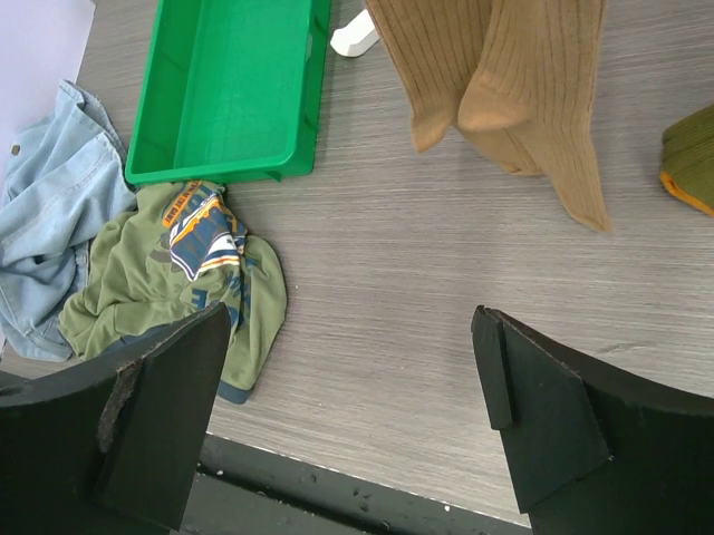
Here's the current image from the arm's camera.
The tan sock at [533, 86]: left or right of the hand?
right
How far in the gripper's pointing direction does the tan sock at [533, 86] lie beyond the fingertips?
around 13.6 centimetres
